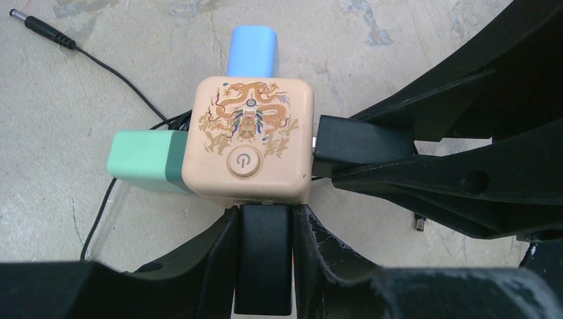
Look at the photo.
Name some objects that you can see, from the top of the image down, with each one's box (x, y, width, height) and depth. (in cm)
- blue rectangular block: [227, 26, 51, 52], 15.7 cm
- green rectangular block: [107, 130, 84, 63], 14.0 cm

